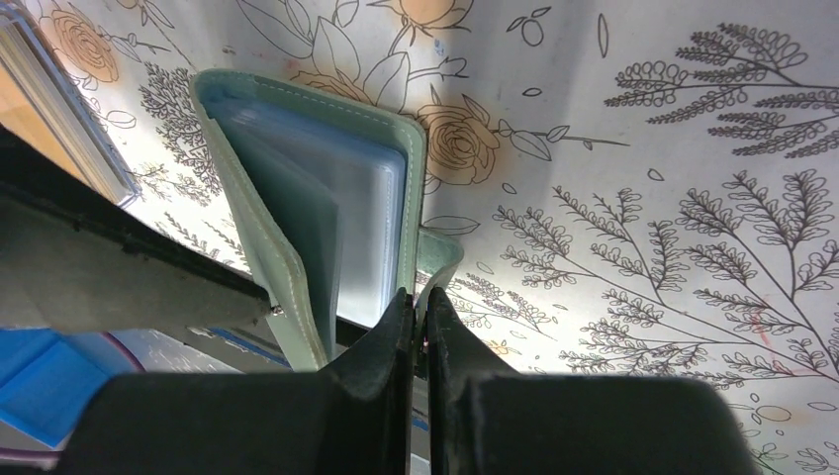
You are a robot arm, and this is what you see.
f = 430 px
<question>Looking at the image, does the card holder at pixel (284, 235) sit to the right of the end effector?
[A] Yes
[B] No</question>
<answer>[B]</answer>
